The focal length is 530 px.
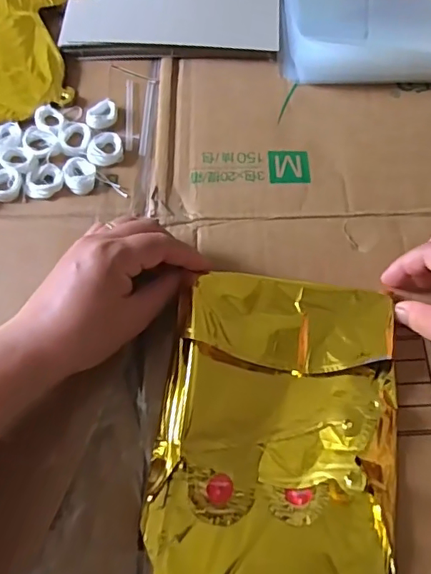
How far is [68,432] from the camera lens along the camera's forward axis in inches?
14.03

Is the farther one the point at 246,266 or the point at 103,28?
the point at 103,28

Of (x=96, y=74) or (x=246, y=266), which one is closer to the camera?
(x=246, y=266)

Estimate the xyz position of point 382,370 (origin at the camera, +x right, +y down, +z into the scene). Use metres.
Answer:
(0.110, 0.054, 0.348)

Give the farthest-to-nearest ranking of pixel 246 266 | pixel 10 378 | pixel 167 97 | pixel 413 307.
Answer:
1. pixel 167 97
2. pixel 246 266
3. pixel 413 307
4. pixel 10 378

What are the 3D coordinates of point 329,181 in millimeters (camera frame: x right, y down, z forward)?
(93, -86, 416)

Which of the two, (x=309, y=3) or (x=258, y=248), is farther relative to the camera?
(x=309, y=3)

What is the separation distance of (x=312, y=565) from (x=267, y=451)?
6.4 centimetres

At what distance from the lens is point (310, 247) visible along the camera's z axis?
0.396 m

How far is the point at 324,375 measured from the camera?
1.150ft

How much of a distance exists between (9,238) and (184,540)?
24.4 centimetres

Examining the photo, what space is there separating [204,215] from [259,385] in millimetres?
138

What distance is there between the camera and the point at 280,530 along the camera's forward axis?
325 mm

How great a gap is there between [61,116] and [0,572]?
33.0 cm

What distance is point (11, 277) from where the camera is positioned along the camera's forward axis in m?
0.400

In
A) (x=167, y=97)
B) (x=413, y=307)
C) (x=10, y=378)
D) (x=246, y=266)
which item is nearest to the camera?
(x=10, y=378)

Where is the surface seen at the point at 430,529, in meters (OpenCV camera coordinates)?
(0.130, 0.144, 0.328)

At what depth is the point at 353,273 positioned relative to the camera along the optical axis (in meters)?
0.387

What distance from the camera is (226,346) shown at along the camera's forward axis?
0.342m

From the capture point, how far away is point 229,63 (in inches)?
18.77

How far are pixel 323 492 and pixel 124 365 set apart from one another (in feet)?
0.495

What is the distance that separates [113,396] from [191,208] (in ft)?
0.487

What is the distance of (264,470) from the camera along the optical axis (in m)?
0.336
